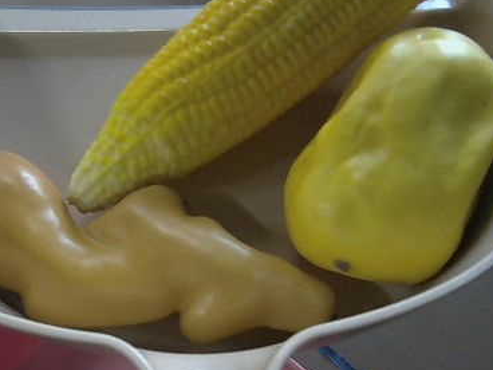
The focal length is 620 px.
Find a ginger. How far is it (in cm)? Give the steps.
Location: (146, 263)
Edges: (123, 324), (154, 185)
Size in the image = sqrt((154 - 123)**2 + (324 - 185)**2) = 142 px
True size ~ 4.4 cm
Distance from the camera = focal length * true size / size in the image = 620 * 4.4 / 142 = 19.2 cm
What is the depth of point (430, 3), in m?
0.216
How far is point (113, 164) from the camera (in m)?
0.195
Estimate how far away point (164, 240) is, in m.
0.178
